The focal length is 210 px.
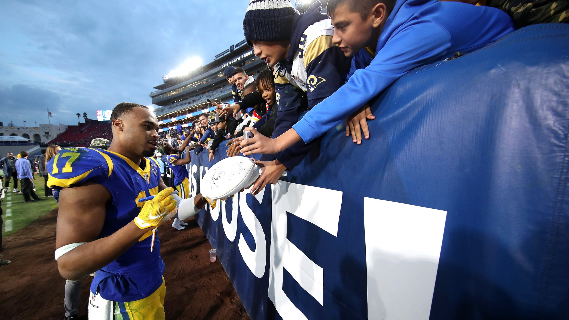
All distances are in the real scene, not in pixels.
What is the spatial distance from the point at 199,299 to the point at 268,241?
1768mm

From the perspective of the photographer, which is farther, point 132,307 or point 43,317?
point 43,317

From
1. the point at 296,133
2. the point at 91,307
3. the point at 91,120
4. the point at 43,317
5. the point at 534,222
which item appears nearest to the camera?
the point at 534,222

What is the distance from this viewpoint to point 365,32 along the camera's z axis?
1.04 meters

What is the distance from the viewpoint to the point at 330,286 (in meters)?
1.21

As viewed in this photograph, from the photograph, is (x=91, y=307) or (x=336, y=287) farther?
(x=91, y=307)

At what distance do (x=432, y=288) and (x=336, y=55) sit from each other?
1.18 metres

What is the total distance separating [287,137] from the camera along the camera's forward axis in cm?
104

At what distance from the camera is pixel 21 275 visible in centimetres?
373

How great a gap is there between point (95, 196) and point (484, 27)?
223 centimetres

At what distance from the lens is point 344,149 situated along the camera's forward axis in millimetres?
1115

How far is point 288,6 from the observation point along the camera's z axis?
1.43 m

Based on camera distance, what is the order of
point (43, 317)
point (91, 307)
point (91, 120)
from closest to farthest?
point (91, 307)
point (43, 317)
point (91, 120)

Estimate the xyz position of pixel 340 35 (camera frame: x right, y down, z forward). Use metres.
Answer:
(0.29, -0.64, 1.06)

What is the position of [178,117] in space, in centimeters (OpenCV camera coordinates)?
(-2147, -863, 4172)

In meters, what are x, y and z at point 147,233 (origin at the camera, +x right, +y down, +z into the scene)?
(-1.14, 0.61, 1.71)

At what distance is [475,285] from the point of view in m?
0.65

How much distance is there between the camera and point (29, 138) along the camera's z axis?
47.2 meters

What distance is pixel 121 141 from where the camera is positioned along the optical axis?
5.73 feet

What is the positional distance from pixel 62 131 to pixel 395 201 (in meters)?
76.7

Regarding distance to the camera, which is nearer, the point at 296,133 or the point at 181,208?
the point at 296,133

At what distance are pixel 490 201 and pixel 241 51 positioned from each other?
48658mm

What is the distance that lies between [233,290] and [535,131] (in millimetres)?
3398
